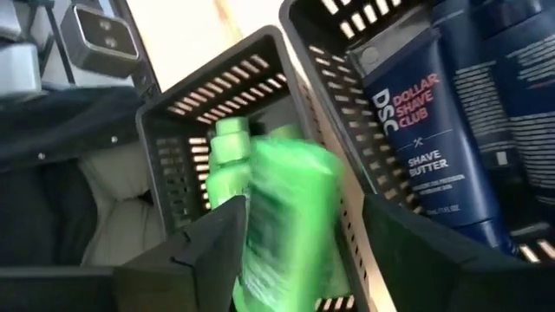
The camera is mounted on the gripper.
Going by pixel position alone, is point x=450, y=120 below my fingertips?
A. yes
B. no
B
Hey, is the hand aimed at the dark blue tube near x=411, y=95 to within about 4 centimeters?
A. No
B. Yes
A
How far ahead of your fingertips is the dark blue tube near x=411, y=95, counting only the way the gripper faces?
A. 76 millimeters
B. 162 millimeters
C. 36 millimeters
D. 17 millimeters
C
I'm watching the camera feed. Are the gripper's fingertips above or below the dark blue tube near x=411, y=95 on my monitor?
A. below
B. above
A
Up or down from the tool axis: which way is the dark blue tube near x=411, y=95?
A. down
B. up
B
